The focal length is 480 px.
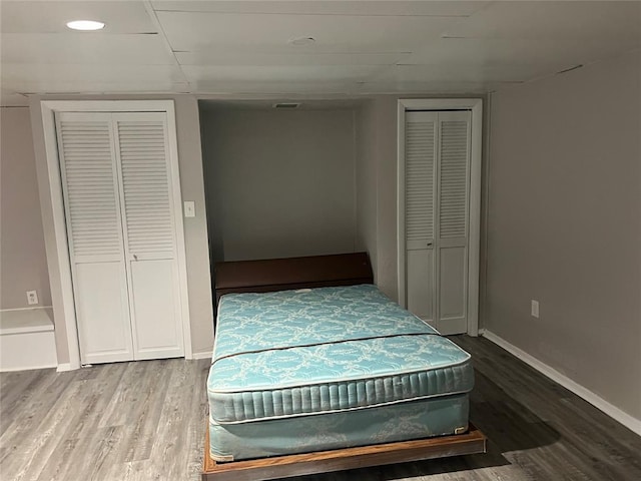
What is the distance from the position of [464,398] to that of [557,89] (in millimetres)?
2028

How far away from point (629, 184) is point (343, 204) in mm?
2352

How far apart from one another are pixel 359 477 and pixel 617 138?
2.22 meters

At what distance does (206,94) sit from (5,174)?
192 centimetres

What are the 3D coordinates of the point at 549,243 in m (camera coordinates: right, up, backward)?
(1.53, -0.02, -3.24)

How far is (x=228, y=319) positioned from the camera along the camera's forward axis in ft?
10.4

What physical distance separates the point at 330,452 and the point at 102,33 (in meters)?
2.03

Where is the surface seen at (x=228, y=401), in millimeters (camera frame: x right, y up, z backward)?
(-405, -710, -2141)

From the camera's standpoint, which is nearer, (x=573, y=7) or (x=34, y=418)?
(x=573, y=7)

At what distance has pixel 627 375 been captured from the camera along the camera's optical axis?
2.65 meters

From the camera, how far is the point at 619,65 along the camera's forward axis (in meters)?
2.58

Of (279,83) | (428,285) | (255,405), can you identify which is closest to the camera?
(255,405)

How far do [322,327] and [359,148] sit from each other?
1.90 meters

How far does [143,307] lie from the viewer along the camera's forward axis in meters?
3.72

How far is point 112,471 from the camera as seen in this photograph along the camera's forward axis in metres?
2.41

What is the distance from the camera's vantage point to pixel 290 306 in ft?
11.2

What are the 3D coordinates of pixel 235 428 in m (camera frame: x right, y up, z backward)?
(-0.38, -0.84, -2.16)

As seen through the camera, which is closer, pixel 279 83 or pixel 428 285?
pixel 279 83

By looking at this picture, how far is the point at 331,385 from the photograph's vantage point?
7.25 feet

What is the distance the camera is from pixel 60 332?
3.63 meters

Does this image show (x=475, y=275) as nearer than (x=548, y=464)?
No

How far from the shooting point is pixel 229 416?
2.14m

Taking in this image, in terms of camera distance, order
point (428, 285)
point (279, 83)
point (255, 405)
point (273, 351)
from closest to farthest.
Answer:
point (255, 405), point (273, 351), point (279, 83), point (428, 285)
